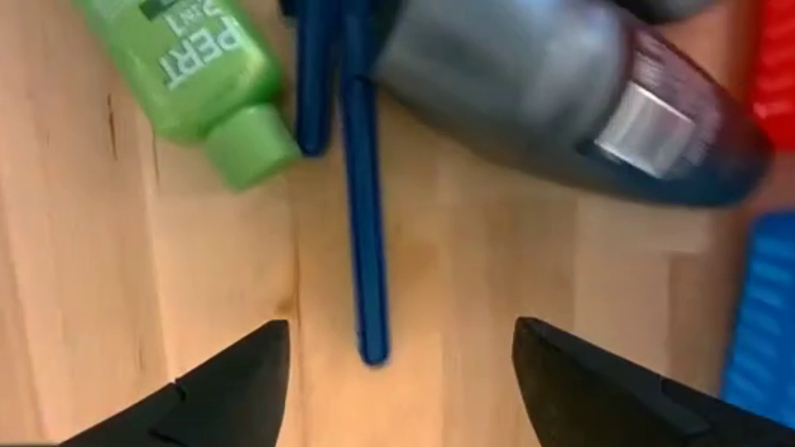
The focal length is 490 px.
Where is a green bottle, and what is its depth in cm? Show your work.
Pixel: (197, 63)
Opposite edges: (142, 104), (257, 33)
Size in pixels = sqrt((257 - 142)**2 + (104 - 33)**2) = 135 px
Physical size ~ 3.4 cm
Distance = focal length * physical size / size in pixels = 490 * 3.4 / 135 = 12.3 cm
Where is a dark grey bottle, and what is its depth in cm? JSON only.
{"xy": [537, 72], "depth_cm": 9.7}
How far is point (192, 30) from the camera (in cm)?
11.5
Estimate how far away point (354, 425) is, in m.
0.166
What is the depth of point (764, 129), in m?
0.128
